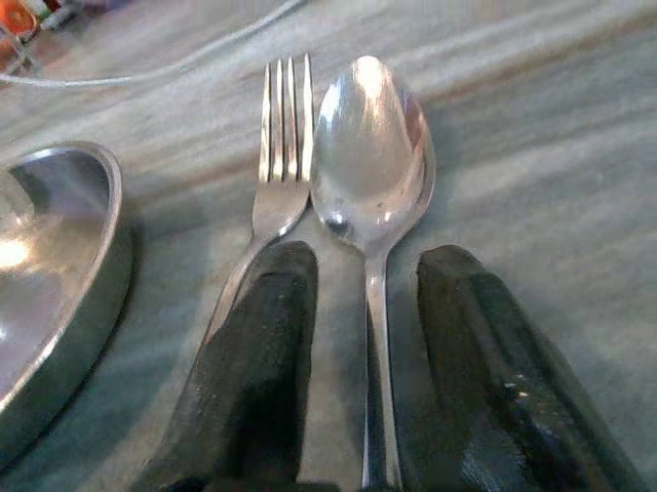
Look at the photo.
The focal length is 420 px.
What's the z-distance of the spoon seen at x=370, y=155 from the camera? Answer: 12.6 cm
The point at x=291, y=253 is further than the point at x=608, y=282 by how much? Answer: 2.2 cm
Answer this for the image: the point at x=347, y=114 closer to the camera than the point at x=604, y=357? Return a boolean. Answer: false
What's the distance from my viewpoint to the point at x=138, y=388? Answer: 11.1 cm
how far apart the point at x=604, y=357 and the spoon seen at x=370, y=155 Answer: 7.9 cm
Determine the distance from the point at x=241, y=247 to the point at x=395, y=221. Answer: 4.8 cm
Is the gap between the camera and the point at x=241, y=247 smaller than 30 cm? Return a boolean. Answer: true
